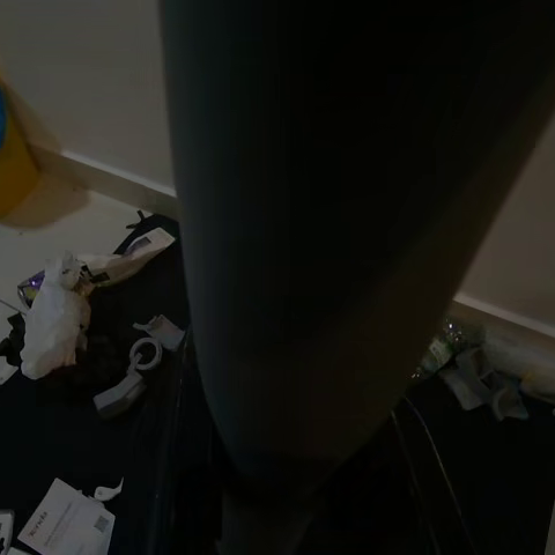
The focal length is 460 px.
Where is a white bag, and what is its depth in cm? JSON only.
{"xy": [58, 318], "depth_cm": 59.6}
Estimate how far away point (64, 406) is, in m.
0.62
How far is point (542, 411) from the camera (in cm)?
55.8
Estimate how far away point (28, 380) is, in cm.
64.2
